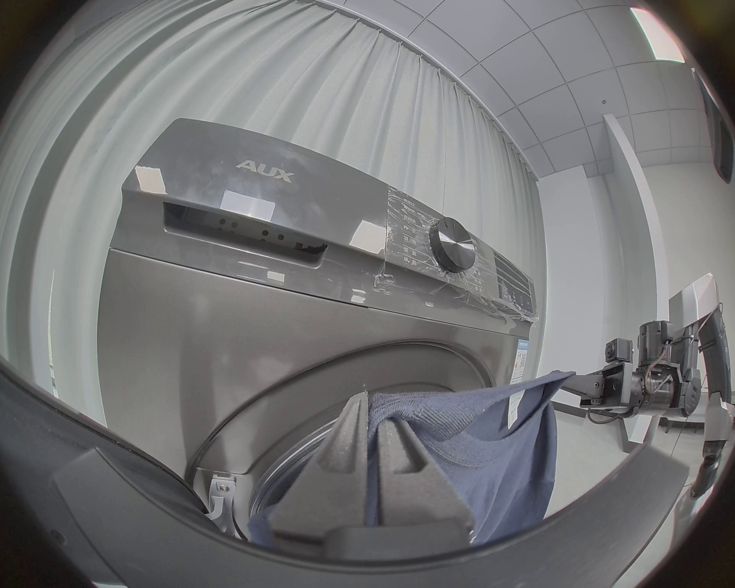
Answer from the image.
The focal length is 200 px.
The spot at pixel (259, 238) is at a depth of 12 centimeters.
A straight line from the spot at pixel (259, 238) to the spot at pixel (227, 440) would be 16 centimeters long.
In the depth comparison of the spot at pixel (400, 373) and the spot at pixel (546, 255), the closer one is the spot at pixel (400, 373).
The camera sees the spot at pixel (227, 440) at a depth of 12 centimeters.
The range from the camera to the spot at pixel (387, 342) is 17 centimeters.
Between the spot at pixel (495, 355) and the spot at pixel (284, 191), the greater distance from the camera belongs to the spot at pixel (495, 355).
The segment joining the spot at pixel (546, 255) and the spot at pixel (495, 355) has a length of 262 centimeters.
